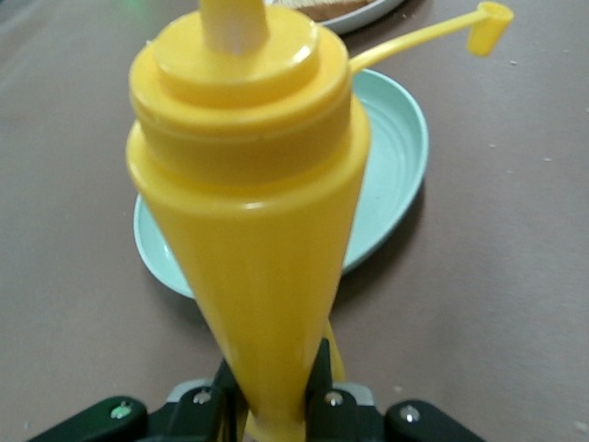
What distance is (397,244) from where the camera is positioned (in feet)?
0.833

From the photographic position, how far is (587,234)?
21.9cm

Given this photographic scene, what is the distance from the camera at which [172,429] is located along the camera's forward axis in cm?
10.8

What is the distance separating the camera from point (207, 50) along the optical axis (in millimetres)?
64

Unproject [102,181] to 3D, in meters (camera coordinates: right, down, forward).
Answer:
(-0.165, -0.034, 0.391)

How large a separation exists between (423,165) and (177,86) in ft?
0.676

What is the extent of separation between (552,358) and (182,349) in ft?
0.622

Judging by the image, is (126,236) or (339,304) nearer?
(339,304)

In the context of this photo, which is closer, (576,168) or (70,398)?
(576,168)

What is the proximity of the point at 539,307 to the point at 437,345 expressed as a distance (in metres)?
0.050

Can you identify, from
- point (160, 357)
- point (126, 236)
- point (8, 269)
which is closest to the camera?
point (160, 357)

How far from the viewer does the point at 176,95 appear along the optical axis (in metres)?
0.062

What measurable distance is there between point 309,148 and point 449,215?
206 mm

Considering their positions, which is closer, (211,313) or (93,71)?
(211,313)

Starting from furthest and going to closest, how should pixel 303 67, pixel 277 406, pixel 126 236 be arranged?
pixel 126 236 → pixel 277 406 → pixel 303 67

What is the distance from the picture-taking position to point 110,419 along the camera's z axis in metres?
0.110

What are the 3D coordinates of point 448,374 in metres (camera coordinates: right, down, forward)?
(0.070, 0.070, 0.204)

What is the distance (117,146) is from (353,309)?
0.942ft

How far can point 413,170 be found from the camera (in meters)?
0.261

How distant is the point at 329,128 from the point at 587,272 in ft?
0.655

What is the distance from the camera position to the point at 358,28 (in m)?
0.396

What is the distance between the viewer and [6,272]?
362mm

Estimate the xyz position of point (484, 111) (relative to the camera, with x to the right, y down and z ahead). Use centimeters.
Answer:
(12.6, -7.2, 29.0)
